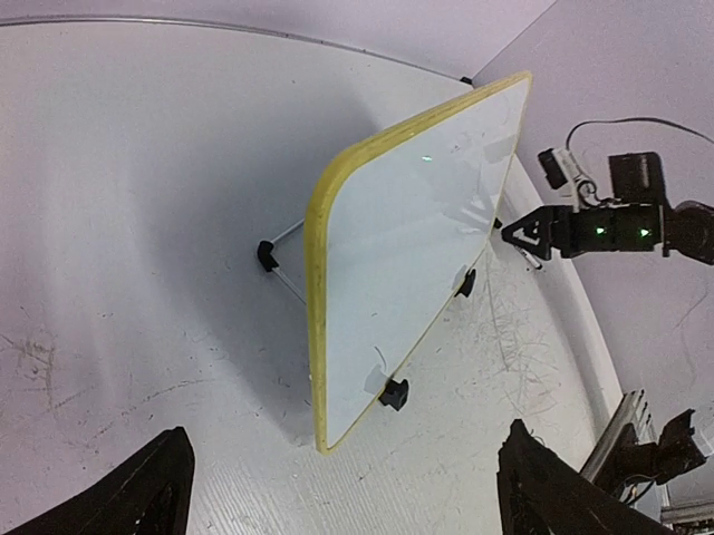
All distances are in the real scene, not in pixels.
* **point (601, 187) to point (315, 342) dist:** 67.0 centimeters
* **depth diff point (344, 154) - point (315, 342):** -3.3 centimeters
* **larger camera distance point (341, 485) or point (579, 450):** point (579, 450)
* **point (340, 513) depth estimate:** 24.2 centimeters
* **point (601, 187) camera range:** 58.2 centimeters
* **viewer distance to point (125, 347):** 21.9 centimeters
